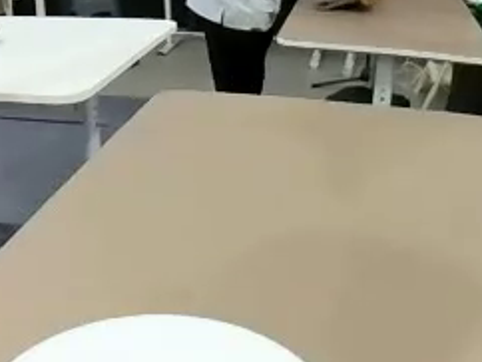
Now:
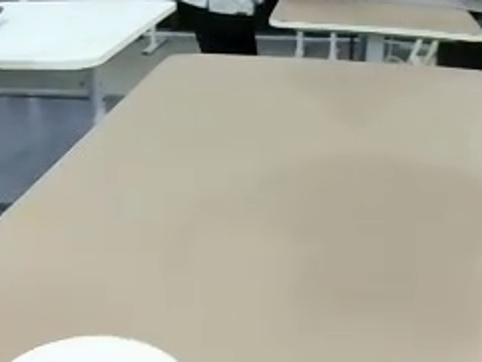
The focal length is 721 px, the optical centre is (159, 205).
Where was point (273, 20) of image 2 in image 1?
[286, 39]
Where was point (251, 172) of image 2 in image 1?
[222, 248]
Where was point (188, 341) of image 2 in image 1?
out of view
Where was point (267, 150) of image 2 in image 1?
[244, 219]
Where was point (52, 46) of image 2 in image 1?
[44, 76]
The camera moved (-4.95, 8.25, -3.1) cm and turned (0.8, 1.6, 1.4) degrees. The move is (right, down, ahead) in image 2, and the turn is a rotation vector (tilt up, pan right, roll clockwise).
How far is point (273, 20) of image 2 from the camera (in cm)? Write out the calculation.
Same point in image 1: (286, 39)
Lens distortion: too large to triangulate
Estimated depth: about 193.3 cm
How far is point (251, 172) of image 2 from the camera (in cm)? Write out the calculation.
Same point in image 1: (222, 248)
Lens distortion: small
Without the rotation = (222, 248) rotated by (-0.8, -1.6, -1.4) degrees = (203, 257)
Parallax in y = 257 - 172 = 85 px
Pixels from centre = 257 - 205 = 52 px
Depth = (focal length * move down - pixels from centre * move ahead) / parallax = (721 * 8.25 - 52 * (-3.1)) / 85 = (5948.25 - (-161.2)) / 85 = 6109.45 / 85 = 71.9 cm
